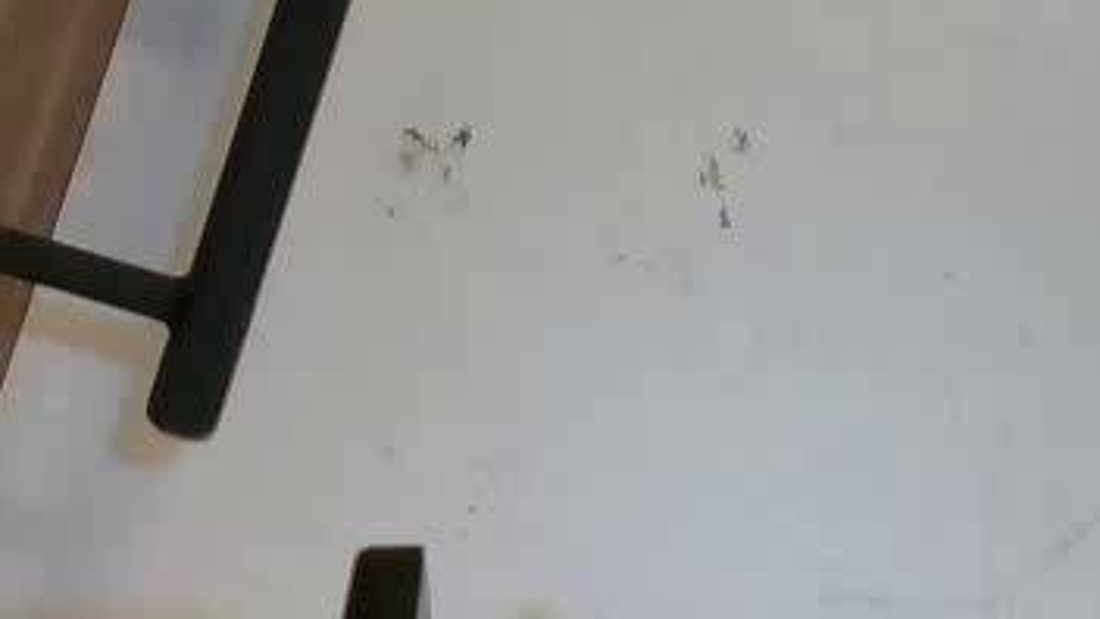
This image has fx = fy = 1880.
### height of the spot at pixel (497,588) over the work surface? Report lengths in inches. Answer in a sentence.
The spot at pixel (497,588) is 0.0 inches above the work surface.

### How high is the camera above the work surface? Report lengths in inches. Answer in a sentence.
The lens's height over the work surface is 18.0 inches.

